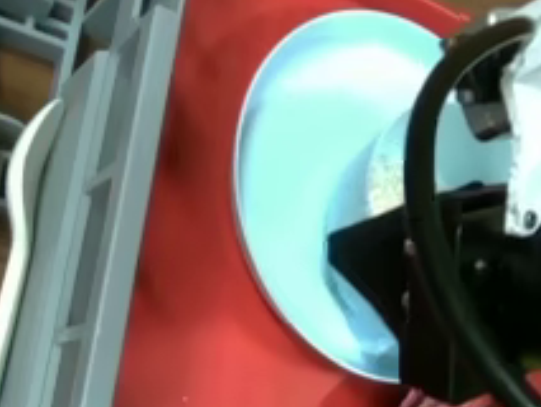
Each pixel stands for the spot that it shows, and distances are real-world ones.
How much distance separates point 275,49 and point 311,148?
0.05m

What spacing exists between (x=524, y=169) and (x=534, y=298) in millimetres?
42

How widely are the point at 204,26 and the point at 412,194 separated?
6.64 inches

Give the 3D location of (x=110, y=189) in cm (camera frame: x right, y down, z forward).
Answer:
(-5.0, -0.4, 25.9)

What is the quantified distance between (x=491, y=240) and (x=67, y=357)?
0.467ft

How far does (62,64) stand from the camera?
0.35 metres

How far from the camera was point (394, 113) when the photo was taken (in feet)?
1.42

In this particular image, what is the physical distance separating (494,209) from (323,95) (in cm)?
15.0

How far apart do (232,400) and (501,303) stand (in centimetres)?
13.7

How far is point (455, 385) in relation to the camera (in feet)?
0.90

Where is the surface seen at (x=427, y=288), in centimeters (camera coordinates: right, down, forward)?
(4.9, 2.7, 25.7)

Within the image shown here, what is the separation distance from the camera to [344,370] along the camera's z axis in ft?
1.29

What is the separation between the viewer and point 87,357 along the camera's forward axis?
238 mm

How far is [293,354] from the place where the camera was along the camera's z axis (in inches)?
14.93

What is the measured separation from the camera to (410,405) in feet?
1.30

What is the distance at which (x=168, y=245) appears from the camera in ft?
1.18

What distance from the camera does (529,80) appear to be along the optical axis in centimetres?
26.9

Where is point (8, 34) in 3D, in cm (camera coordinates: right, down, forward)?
(-10.5, -6.7, 34.0)
